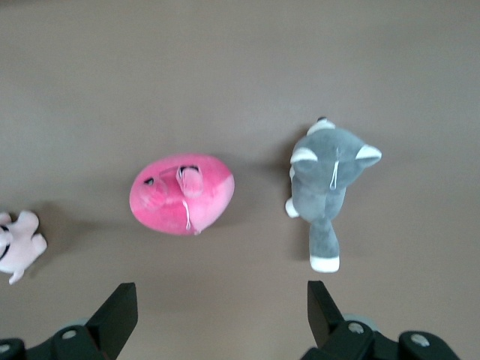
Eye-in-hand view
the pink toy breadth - 17.7 centimeters.
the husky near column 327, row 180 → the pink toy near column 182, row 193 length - 22.9 centimeters.
